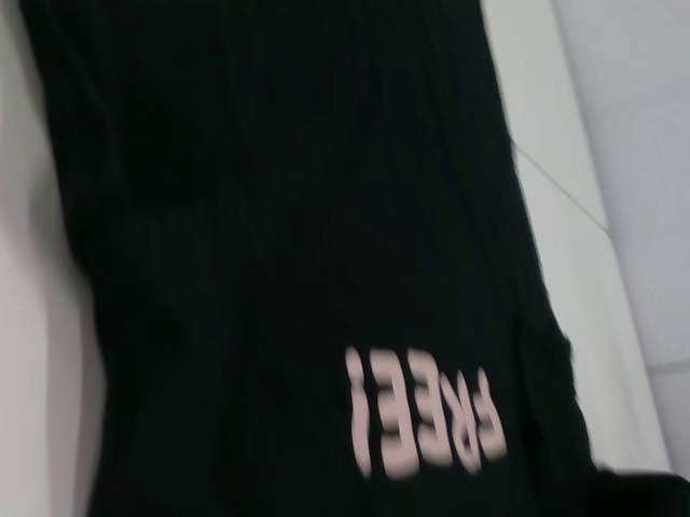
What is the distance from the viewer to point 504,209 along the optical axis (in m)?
0.555

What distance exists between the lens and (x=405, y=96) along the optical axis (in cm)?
46.1

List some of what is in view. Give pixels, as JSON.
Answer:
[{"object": "shirt", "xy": [292, 215]}]

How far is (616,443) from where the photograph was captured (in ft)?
2.215

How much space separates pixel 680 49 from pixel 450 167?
0.605 metres

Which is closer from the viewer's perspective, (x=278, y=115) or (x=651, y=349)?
(x=278, y=115)

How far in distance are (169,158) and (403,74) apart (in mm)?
264

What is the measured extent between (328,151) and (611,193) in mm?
710

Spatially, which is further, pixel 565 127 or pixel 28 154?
pixel 565 127

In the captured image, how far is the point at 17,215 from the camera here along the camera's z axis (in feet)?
0.644

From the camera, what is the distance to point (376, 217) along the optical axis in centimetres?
37.2

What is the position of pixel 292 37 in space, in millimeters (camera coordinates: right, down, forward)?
(-24, -122, 358)

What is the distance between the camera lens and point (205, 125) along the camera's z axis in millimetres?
270

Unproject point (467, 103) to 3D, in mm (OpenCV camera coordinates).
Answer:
(111, -136, 564)

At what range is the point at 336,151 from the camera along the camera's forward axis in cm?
35.8

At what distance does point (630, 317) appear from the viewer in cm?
90.2

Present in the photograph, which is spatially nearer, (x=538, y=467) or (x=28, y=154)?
(x=28, y=154)
